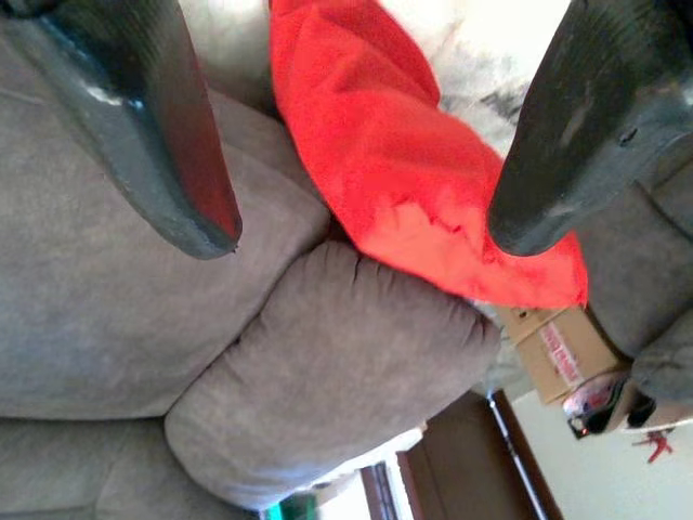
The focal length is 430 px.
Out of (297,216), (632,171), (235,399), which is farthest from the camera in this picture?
(235,399)

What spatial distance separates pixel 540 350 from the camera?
1167mm

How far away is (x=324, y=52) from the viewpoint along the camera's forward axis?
1.630ft

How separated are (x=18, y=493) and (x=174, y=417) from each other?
21.4cm

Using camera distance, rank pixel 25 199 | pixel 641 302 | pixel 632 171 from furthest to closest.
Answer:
1. pixel 641 302
2. pixel 25 199
3. pixel 632 171

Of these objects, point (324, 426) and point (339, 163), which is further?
point (324, 426)

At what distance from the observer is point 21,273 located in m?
0.400

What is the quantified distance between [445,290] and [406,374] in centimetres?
10.3

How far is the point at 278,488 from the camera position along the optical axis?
722 mm

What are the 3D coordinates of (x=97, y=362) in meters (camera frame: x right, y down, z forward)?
(-0.311, 0.128, 0.526)

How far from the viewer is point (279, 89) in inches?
20.89

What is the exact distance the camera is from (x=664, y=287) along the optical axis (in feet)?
2.720

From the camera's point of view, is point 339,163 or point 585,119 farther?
point 339,163

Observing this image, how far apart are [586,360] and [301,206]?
923 mm

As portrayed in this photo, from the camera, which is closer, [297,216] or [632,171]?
[632,171]

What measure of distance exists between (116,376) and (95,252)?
0.232 m

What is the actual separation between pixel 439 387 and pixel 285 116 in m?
0.367

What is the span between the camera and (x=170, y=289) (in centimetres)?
46.6

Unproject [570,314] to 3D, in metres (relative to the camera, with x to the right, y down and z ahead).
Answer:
(0.582, 0.146, 1.121)

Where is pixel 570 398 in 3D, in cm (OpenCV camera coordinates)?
(56.1, 35.3, 107.9)

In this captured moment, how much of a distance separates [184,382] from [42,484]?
240 mm

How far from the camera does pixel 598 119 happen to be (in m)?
0.061

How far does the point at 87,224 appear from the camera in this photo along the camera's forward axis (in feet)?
1.288
